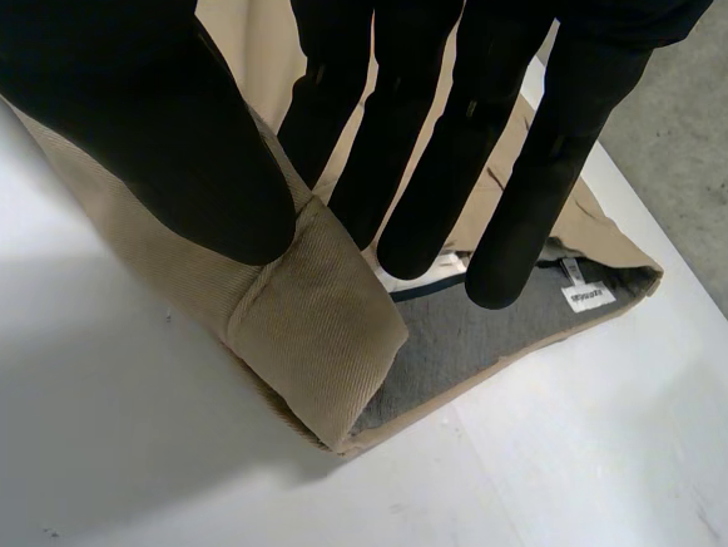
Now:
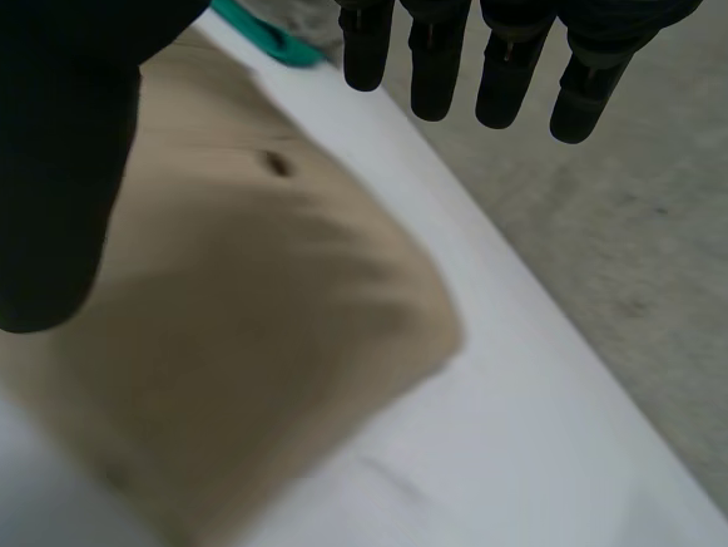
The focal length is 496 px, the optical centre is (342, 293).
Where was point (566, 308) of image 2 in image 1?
[646, 195]
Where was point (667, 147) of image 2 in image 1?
out of view
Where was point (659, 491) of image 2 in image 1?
[724, 371]
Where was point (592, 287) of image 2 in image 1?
[677, 172]
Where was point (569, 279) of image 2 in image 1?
[652, 163]
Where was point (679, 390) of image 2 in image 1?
out of view
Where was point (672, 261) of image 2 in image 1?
out of view
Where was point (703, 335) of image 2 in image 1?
out of view
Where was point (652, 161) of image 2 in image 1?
out of view
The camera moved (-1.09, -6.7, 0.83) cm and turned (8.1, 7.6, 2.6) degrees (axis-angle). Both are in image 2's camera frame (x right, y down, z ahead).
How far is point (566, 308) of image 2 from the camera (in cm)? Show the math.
Match in image 1: (646, 195)
Lens distortion: small
Without the rotation = (646, 195) rotated by (-8.1, -7.6, -2.6) degrees = (555, 259)
Shift in y = 259 - 308 = -49 px
Pixels from centre = 259 - 293 = -34 px
Depth = (focal length * move down - pixels from centre * move ahead) / shift = (496 * (-6.7) - (-34) * 0.83) / (-49) = (-3323.2 - (-28.22)) / (-49) = -3294.98 / (-49) = 67.2 cm
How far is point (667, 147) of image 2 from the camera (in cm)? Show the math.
Match in image 1: out of view, so can't triangulate
Depth by eye ~ 58.9 cm
